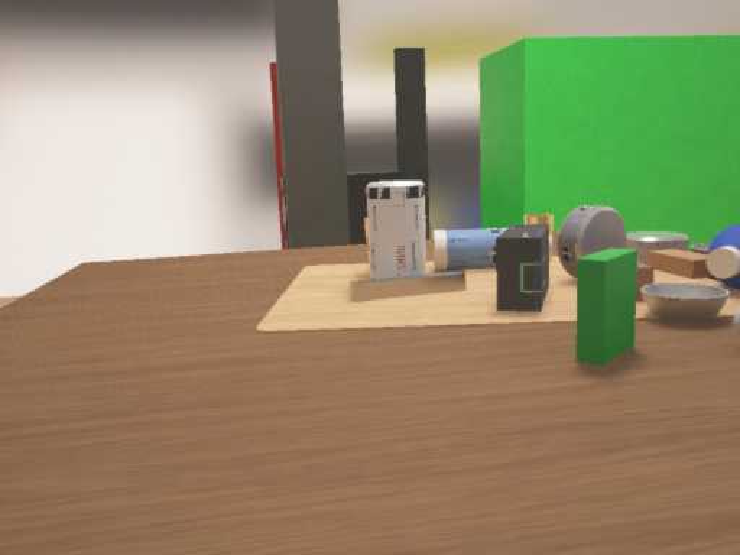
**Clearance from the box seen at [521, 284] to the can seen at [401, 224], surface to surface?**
9.5 centimetres

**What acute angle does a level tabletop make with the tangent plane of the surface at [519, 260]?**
90°

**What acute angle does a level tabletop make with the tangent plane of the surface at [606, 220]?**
90°

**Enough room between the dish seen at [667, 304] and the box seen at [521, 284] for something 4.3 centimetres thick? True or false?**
True

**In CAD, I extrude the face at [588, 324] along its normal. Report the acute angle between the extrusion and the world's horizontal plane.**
0°

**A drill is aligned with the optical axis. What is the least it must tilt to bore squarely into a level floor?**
80°

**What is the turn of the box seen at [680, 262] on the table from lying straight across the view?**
78°

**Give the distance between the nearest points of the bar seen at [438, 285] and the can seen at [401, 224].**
0.8 centimetres

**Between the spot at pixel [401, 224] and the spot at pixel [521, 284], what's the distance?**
16.5 centimetres

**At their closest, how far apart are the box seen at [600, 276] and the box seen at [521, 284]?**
10.4 centimetres

